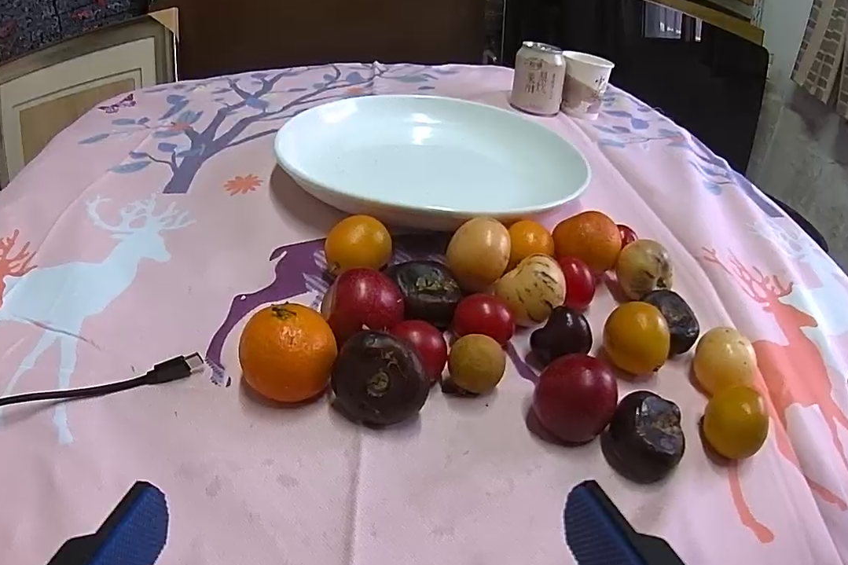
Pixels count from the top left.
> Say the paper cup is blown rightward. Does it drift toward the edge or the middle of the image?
the edge
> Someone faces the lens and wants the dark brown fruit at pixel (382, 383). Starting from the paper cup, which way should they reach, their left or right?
right
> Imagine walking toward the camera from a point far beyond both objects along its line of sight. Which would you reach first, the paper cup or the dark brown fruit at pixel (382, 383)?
the paper cup
